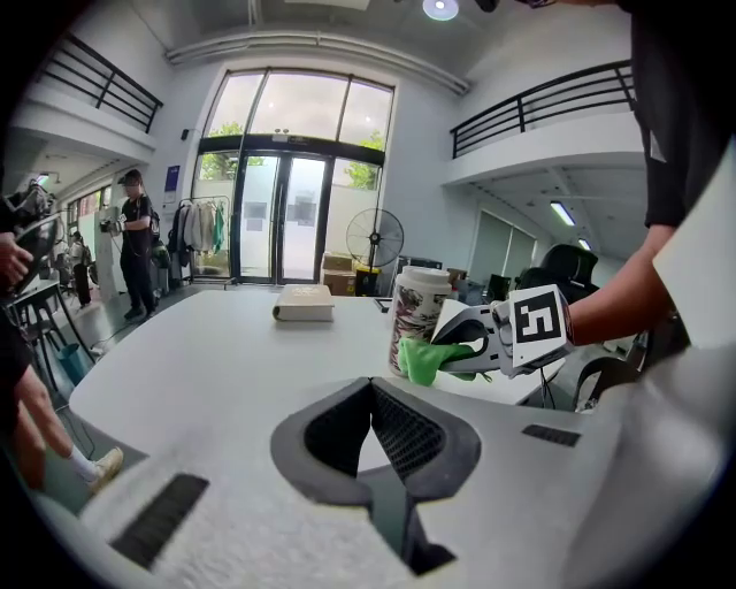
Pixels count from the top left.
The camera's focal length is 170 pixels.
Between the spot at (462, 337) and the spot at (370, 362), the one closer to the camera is the spot at (462, 337).
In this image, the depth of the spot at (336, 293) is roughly 2.54 meters.
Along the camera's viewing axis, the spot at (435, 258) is 3.43 meters out.
